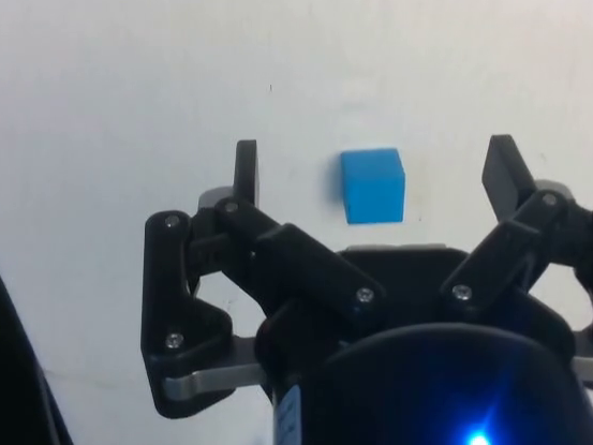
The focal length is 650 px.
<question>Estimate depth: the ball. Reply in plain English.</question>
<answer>This photo doesn't show any ball.</answer>
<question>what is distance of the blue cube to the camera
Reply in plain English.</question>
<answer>Its depth is about 55.9 centimeters.</answer>
